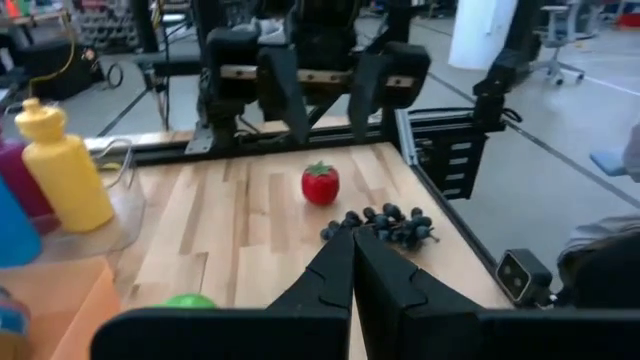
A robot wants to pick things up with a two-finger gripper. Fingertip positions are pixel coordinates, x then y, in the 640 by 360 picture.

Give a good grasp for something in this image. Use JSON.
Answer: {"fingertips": [[368, 238], [433, 238]]}

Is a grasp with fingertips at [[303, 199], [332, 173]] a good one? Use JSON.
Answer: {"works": true}

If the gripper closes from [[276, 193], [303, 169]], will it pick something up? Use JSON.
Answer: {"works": false, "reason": "misses"}

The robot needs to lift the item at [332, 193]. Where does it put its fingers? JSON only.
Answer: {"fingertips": [[296, 187], [345, 185]]}

